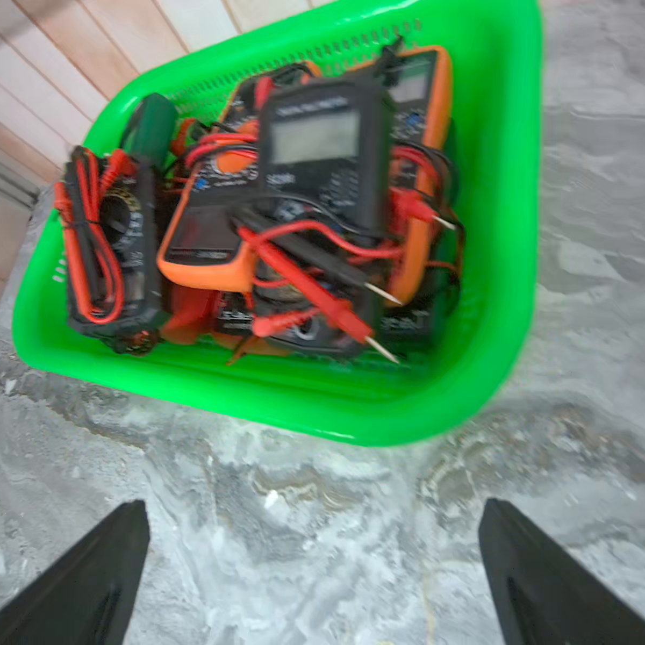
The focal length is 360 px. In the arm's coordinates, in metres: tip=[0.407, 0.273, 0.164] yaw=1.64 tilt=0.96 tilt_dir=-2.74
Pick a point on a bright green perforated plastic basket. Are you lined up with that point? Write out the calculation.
Bright green perforated plastic basket: pixel (367, 401)
Where the gripper would land if lowered straight down: (423, 505)
Offset right in the image ~ -0.004 m
Offset up in the image ~ 0.041 m
Image right, in the arm's axes = (cos(yaw), sin(yaw)) = (cos(1.64), sin(1.64)) = (-0.069, 0.998)
Image up, in the arm's axes = (-sin(yaw), cos(yaw)) = (-0.998, -0.069)
Move = offset right * image right + offset up * image up = -0.004 * (-0.069, 0.998) + 0.041 * (-0.998, -0.069) = (-0.041, -0.007) m
Goal = tip + move = (0.407, 0.273) + (-0.041, -0.007) = (0.366, 0.266) m
Distance to move = sqrt((-0.041)**2 + (-0.007)**2) = 0.042 m
Lined up (within 0.02 m)? 0.042 >= 0.02, so no
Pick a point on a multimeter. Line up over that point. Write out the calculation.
Multimeter: pixel (206, 258)
Where the gripper would land if lowered straight down: (423, 505)
Offset right in the image ~ -0.095 m
Offset up in the image ~ 0.125 m
Image right, in the arm's axes = (cos(yaw), sin(yaw)) = (cos(1.64), sin(1.64)) = (-0.069, 0.998)
Image up, in the arm's axes = (-sin(yaw), cos(yaw)) = (-0.998, -0.069)
Move = offset right * image right + offset up * image up = -0.095 * (-0.069, 0.998) + 0.125 * (-0.998, -0.069) = (-0.118, -0.103) m
Goal = tip + move = (0.407, 0.273) + (-0.118, -0.103) = (0.289, 0.170) m
Distance to move = sqrt((-0.118)**2 + (-0.103)**2) = 0.157 m
Lined up before moving (within 0.02 m)? 0.157 >= 0.02, so no
